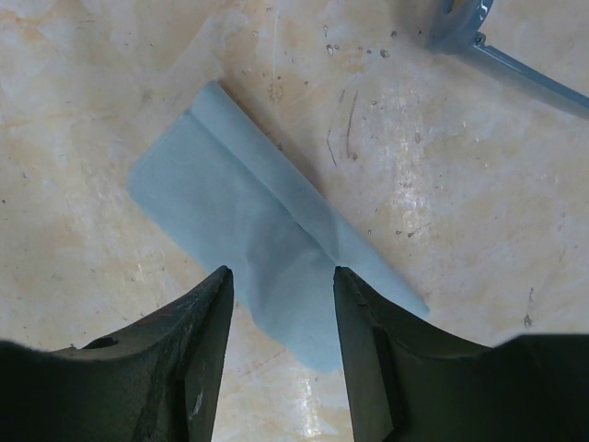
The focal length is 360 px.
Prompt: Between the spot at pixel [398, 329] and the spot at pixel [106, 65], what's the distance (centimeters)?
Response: Best guess: 14.4 centimeters.

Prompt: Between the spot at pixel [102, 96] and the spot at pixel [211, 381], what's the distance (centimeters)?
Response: Best guess: 11.8 centimeters.

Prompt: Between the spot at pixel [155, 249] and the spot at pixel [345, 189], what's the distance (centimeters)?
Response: Best guess: 8.9 centimeters.

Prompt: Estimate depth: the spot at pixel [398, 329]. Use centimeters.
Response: Roughly 8.3 centimeters.

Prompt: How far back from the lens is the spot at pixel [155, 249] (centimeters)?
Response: Around 16.4 centimeters.

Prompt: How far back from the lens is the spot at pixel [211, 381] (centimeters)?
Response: 10.5 centimeters or so.

